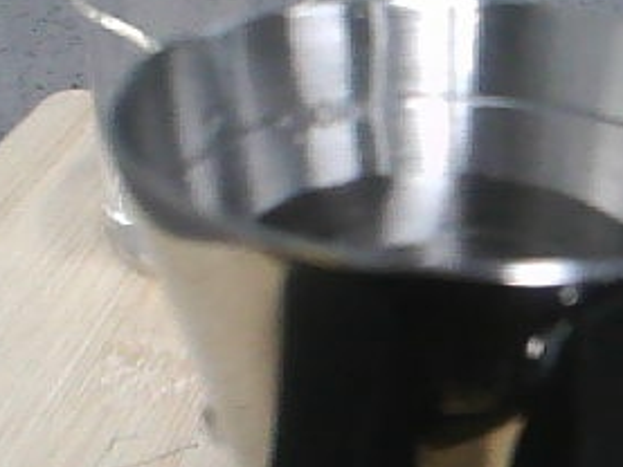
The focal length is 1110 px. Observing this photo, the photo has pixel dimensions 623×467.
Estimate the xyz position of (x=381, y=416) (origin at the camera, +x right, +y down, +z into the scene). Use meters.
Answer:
(0.004, 0.011, 0.066)

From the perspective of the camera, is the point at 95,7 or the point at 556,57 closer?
the point at 556,57

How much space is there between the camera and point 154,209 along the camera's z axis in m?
0.07

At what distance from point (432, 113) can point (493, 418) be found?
0.202ft

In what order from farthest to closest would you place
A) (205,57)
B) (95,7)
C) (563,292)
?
1. (95,7)
2. (205,57)
3. (563,292)

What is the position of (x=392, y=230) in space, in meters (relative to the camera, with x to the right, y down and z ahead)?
(0.009, 0.000, 0.121)

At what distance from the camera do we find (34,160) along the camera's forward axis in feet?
0.94

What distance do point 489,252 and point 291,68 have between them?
2.9 cm

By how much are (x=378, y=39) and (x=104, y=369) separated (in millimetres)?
125

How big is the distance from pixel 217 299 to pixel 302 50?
49 millimetres

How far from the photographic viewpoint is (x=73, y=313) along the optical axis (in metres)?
0.24

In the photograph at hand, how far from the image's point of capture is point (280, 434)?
73mm

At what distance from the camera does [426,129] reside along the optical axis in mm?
121

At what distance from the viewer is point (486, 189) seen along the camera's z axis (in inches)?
4.80

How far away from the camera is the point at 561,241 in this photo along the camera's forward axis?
118mm

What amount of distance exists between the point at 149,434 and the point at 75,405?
0.65 inches

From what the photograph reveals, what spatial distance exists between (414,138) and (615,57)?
2.3 cm

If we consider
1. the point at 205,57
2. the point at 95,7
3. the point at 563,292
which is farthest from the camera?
the point at 95,7

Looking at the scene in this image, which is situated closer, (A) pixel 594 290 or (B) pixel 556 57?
(A) pixel 594 290

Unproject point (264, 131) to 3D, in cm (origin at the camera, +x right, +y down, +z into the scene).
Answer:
(-0.5, -1.0, 11.2)

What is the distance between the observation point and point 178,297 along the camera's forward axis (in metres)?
0.08

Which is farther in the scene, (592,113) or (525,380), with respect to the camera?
(592,113)

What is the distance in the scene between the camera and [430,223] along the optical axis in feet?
0.40
